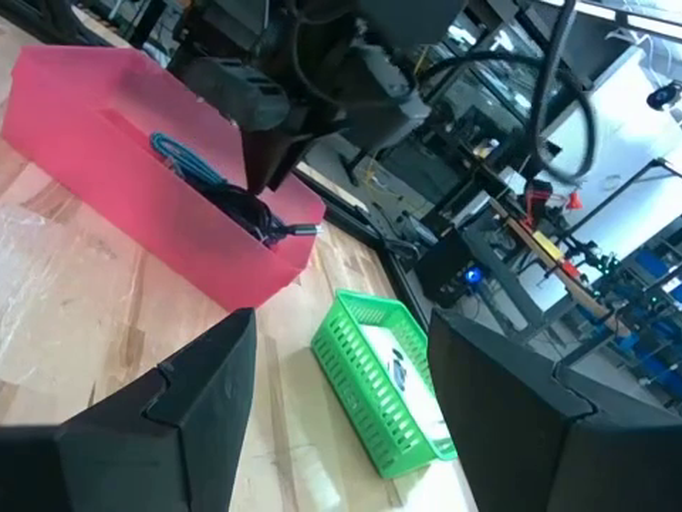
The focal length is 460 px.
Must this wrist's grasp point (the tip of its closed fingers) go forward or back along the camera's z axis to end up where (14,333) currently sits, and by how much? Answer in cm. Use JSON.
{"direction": "forward", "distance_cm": 11.6}

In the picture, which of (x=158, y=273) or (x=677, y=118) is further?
(x=677, y=118)

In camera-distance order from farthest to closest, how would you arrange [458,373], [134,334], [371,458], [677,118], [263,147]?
[677,118], [371,458], [263,147], [134,334], [458,373]

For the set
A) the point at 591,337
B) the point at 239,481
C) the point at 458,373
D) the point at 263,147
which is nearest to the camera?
the point at 458,373

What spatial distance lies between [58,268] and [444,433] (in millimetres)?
311

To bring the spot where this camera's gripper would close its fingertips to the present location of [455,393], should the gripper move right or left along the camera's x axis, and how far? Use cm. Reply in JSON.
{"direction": "right", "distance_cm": 2.0}

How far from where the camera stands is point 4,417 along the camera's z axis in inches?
7.73

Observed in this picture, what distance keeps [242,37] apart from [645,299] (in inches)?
152.72

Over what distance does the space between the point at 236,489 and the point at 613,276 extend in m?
3.811

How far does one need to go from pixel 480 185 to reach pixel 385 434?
3667mm

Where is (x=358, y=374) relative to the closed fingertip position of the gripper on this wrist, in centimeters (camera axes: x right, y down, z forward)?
(1.1, 7.6, 25.7)

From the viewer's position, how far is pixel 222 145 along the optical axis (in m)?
0.495

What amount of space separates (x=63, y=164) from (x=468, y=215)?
366.9cm

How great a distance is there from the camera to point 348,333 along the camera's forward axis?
37.7cm

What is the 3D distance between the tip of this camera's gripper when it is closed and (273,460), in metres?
0.216

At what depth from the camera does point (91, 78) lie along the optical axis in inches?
15.73

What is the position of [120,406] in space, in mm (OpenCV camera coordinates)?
(-30, 20, 60)

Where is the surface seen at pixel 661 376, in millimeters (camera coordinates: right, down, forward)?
(2514, 945, 3814)

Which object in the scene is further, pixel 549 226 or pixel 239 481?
pixel 549 226

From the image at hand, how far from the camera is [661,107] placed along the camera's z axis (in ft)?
14.326

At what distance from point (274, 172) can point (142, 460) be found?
13.27 inches

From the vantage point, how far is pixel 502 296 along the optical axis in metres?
3.456

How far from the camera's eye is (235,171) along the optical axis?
1.666 feet

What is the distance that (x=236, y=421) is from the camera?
0.279 feet

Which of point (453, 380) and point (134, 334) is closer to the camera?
point (453, 380)

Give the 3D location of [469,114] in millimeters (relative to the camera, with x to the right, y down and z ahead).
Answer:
(1193, -1326, 4405)

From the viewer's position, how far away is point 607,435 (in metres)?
0.057
